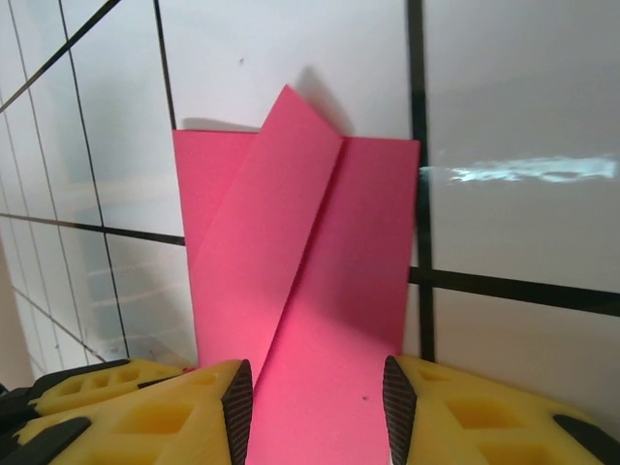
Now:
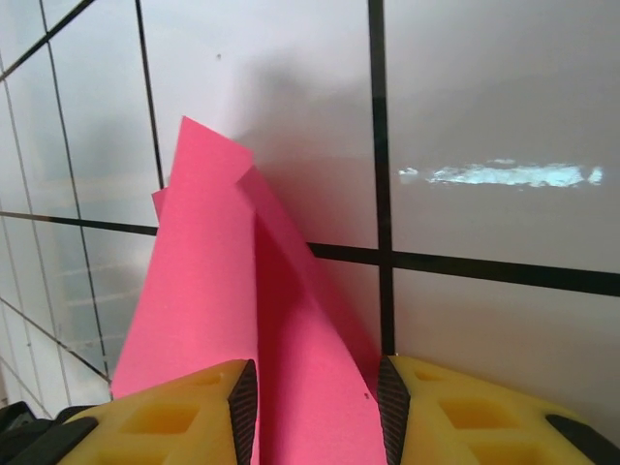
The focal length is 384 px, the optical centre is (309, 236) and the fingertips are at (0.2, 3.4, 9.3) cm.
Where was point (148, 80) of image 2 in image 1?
[168, 81]
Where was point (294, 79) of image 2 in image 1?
[322, 81]
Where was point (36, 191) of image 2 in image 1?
[60, 194]
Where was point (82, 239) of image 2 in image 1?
[105, 241]
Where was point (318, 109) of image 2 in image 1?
[349, 110]
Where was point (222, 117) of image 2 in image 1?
[244, 121]
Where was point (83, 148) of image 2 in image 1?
[103, 150]
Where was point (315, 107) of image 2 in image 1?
[346, 106]
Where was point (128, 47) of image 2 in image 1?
[147, 49]
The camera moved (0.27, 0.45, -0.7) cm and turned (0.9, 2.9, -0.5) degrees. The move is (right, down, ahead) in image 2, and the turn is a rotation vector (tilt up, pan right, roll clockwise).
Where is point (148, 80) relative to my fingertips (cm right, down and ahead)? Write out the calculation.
In image 1: (168, 81)
Lens distortion: small
Without the rotation = (168, 81) rotated by (-0.9, -2.9, 0.5) degrees = (148, 84)
Disparity in y = 84 - 80 = 4 px, too small to triangulate
Depth ≈ 14.4 cm
Right of the camera = (x - centre x) × depth / focal length = (148 - 309) × 14.4 / 384 = -6.0 cm
Down from the camera = (y - centre y) × depth / focal length = (80 - 236) × 14.4 / 384 = -5.9 cm
From the fingertips = (right, down, depth) - fingertips = (-6.0, -5.9, 14.4) - (0.2, 3.4, 9.3) = (-6.2, -9.3, 5.1) cm
Between the fingers? no
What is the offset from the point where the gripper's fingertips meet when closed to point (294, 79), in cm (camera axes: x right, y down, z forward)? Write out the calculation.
In image 1: (322, 81)
Lens distortion: small
Without the rotation = (322, 81) rotated by (-0.9, -2.9, 0.5) degrees = (304, 88)
Disparity in x = 304 - 294 = 10 px
Pixels from centre = 304 - 309 = -5 px
Depth = (focal length × move right - pixels from centre × move ahead) / disparity = (384 × 0.27 - (-5) × (-0.7)) / 10 = (103.68 - 3.5) / 10 = 100.18 / 10 = 10.0 cm
Right of the camera = (x - centre x) × depth / focal length = (294 - 309) × 10.0 / 384 = -0.4 cm
Down from the camera = (y - centre y) × depth / focal length = (79 - 236) × 10.0 / 384 = -4.1 cm
From the fingertips = (right, down, depth) - fingertips = (-0.4, -4.1, 10.0) - (0.2, 3.4, 9.3) = (-0.6, -7.5, 0.7) cm
Between the fingers? no
